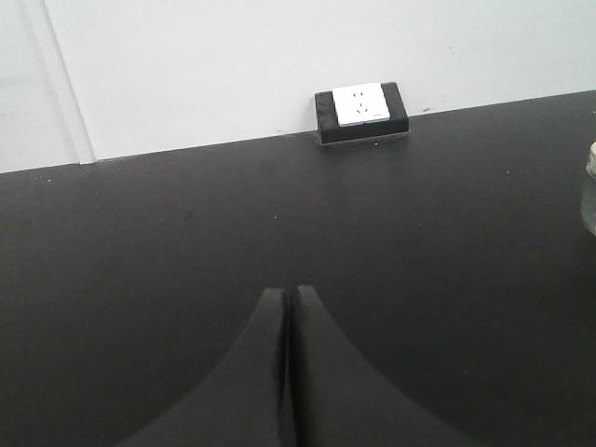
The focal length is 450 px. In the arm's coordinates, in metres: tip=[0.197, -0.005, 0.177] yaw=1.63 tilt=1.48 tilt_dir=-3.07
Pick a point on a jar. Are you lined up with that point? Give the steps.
Jar: pixel (589, 191)
Spot straight below the gripper: below the image
Error right in the image ~ 0.256 m
Error up in the image ~ 0.272 m
Image right, in the arm's axes = (cos(yaw), sin(yaw)) = (cos(1.63), sin(1.63)) = (-0.059, 0.998)
Image up, in the arm's axes = (-sin(yaw), cos(yaw)) = (-0.998, -0.059)
Move = error right * image right + error up * image up = 0.256 * (-0.059, 0.998) + 0.272 * (-0.998, -0.059) = (-0.287, 0.239) m
New position = tip + move = (0.197, -0.005) + (-0.287, 0.239) = (-0.090, 0.234) m
Length of the move = sqrt((-0.287)**2 + 0.239**2) = 0.373 m
Lined up (within 0.02 m)? 0.373 >= 0.02, so no
